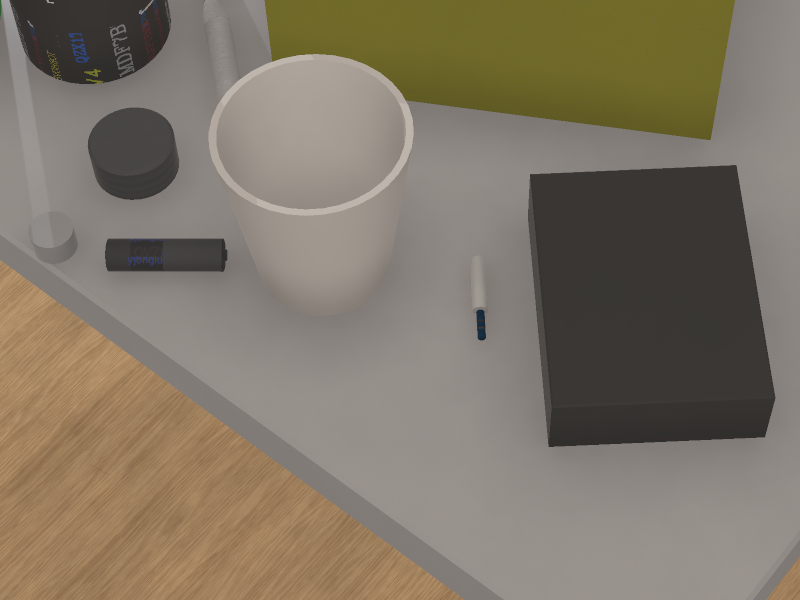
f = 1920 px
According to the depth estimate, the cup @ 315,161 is 82 centimeters from the camera.
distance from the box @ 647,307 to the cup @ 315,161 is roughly 16 centimeters
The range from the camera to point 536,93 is 86 centimeters.
